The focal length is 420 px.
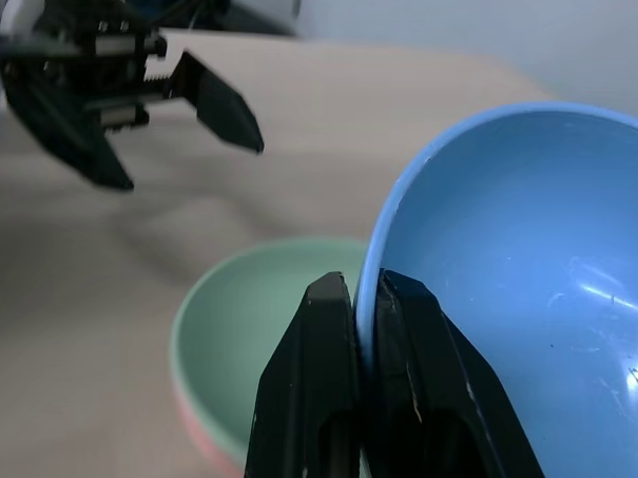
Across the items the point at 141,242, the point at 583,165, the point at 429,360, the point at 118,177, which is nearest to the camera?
the point at 429,360

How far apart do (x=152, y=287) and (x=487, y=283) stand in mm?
198

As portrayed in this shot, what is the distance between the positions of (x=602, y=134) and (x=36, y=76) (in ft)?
0.718

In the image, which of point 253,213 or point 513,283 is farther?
point 253,213

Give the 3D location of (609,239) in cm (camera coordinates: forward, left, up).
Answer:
(13.8, -9.7, 0.0)

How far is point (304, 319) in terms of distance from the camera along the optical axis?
71 mm

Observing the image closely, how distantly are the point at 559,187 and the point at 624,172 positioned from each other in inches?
0.71

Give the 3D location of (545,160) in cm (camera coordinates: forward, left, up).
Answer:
(12.5, -6.8, 2.4)

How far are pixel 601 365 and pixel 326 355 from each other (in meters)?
0.116

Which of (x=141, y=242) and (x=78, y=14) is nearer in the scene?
(x=78, y=14)

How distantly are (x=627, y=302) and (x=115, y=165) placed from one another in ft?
0.660

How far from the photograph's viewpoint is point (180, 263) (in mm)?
273

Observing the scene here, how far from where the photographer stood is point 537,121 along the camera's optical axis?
4.34 inches

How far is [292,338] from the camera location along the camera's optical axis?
69 mm

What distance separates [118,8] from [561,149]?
21.2 cm

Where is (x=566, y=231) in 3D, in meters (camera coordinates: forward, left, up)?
(0.138, -0.083, 0.002)

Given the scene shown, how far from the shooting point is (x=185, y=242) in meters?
0.288

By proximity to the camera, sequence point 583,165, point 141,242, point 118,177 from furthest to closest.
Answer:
point 141,242, point 118,177, point 583,165

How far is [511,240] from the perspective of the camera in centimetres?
13.5

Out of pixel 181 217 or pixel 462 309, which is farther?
pixel 181 217

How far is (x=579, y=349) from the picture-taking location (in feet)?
0.446

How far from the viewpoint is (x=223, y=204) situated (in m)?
0.324

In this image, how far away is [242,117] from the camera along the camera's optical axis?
0.737 feet
